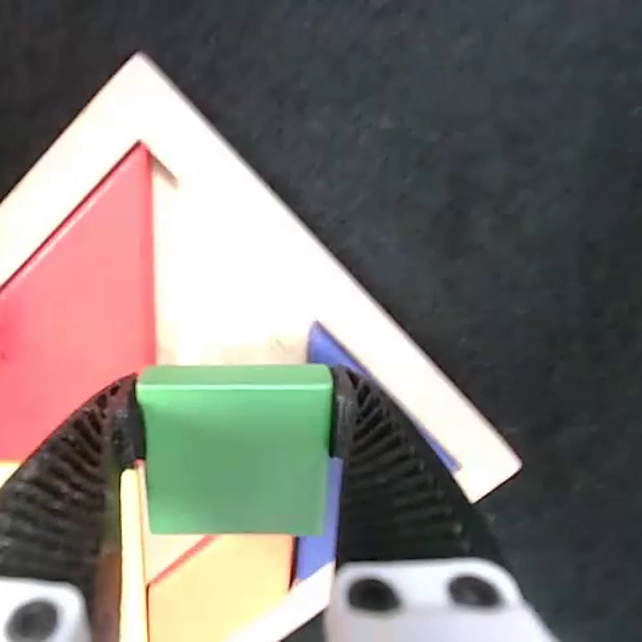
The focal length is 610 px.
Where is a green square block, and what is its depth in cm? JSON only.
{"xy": [236, 434], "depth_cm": 12.2}
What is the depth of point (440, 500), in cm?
9.2
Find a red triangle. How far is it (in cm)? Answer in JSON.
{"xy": [66, 328], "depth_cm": 13.2}
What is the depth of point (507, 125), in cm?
12.8
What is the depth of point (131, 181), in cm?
12.3
